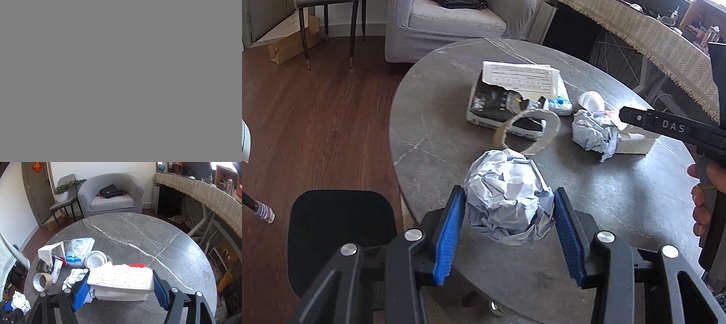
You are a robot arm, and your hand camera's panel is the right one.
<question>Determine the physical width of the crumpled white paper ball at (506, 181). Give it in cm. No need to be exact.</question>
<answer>4 centimeters</answer>
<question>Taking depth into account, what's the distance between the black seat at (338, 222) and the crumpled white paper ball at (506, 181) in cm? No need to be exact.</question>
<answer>46 centimeters</answer>
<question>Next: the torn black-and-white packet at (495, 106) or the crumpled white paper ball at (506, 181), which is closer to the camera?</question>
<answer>The crumpled white paper ball</answer>
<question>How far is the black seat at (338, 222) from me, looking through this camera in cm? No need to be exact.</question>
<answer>36 centimeters</answer>
